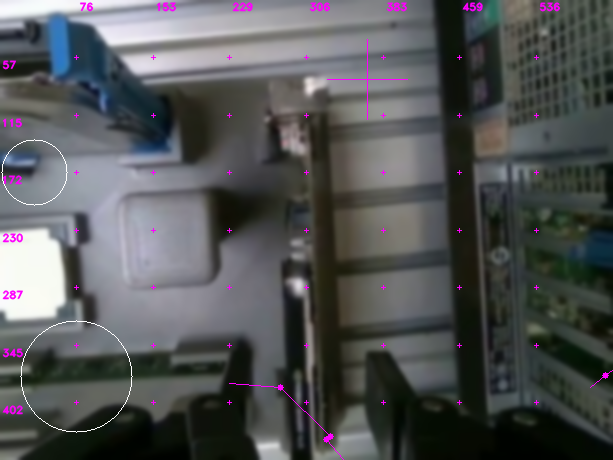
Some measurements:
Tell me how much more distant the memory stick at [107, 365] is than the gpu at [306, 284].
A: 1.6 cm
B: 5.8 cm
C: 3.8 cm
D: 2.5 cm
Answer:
B: 5.8 cm
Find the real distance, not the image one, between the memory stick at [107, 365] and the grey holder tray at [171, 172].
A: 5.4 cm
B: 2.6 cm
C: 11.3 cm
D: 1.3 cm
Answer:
C: 11.3 cm
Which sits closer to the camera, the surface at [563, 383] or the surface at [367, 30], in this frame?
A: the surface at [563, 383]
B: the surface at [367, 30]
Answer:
A: the surface at [563, 383]
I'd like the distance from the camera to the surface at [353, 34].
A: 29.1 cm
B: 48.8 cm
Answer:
A: 29.1 cm
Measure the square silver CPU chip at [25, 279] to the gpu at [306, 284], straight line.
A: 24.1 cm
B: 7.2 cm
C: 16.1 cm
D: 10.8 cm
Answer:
C: 16.1 cm
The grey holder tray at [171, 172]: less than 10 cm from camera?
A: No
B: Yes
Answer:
A: No
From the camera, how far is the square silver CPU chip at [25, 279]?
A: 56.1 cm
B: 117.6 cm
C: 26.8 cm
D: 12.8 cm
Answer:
C: 26.8 cm
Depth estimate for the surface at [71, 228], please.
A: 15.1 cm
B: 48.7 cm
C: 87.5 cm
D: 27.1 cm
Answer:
D: 27.1 cm
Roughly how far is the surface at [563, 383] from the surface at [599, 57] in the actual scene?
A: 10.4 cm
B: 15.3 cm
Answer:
B: 15.3 cm
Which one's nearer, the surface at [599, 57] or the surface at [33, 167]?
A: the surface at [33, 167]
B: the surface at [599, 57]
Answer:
B: the surface at [599, 57]
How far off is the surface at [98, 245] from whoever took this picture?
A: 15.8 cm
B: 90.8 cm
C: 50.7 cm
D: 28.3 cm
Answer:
D: 28.3 cm
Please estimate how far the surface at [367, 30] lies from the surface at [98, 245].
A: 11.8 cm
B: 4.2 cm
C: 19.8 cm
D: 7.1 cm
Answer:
C: 19.8 cm
